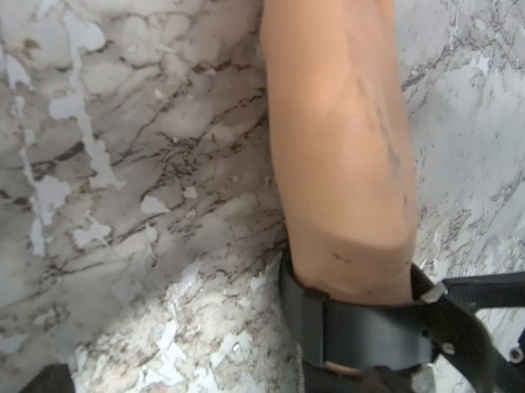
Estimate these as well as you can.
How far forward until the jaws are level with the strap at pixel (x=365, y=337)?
~1.8 centimeters
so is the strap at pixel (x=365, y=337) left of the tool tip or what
No
